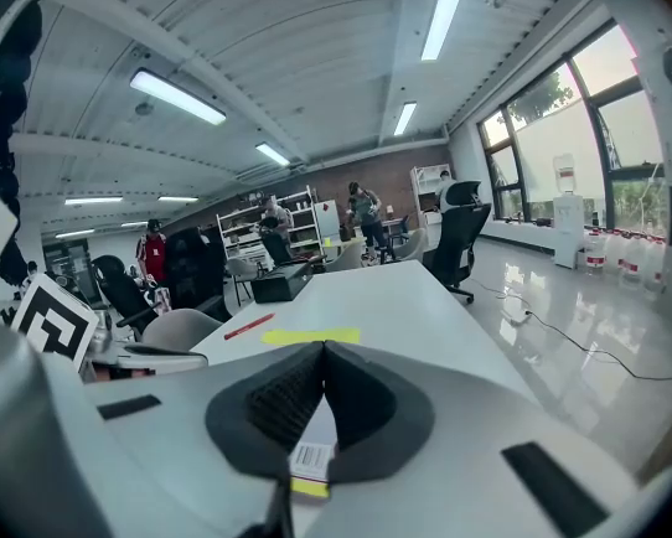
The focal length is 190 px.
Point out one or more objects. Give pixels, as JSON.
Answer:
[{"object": "book", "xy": [315, 459]}]

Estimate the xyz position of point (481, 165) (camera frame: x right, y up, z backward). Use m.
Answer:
(3.039, 2.043, -2.986)

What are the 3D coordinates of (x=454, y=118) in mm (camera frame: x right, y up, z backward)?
(2704, 3255, -3029)

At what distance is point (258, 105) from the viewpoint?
1.908 metres

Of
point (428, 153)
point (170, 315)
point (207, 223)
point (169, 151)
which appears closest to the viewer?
point (170, 315)

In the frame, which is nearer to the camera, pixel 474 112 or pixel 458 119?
pixel 474 112

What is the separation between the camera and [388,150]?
3.910 m

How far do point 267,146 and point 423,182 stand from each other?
11.582ft

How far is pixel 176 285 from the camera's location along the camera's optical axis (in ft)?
3.256

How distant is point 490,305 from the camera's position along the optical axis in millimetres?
1419

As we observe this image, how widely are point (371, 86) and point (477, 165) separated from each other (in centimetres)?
270.7

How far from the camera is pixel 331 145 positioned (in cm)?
382.1

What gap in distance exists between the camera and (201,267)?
98.7 centimetres

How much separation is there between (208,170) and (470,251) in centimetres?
480.3

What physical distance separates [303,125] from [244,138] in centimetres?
107.3

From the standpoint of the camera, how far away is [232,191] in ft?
14.122

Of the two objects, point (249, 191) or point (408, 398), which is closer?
point (408, 398)

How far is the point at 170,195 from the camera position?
352.8cm
